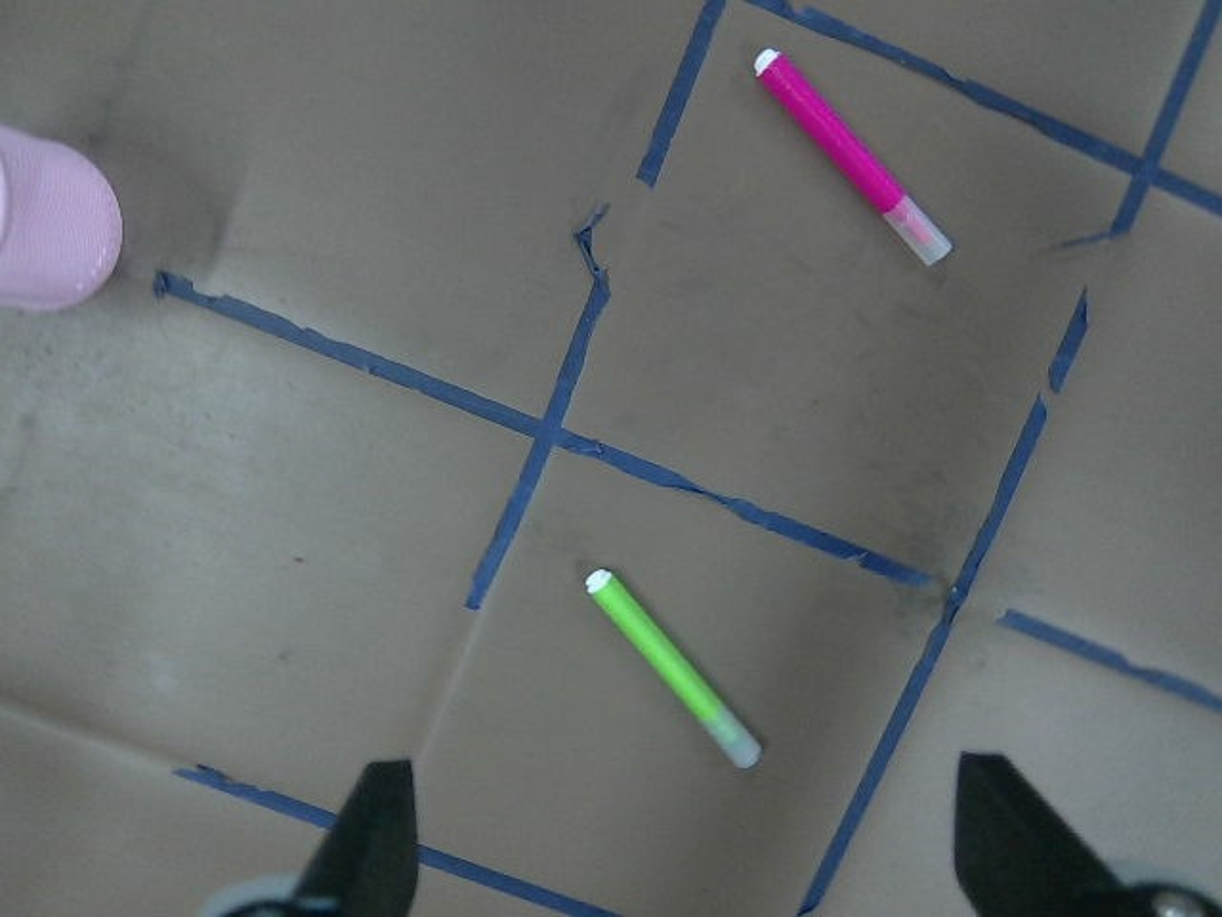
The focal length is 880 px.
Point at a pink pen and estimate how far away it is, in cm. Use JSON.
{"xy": [778, 75], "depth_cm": 42.9}
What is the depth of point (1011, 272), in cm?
45.8
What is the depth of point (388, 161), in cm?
43.6
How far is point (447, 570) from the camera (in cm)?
46.2
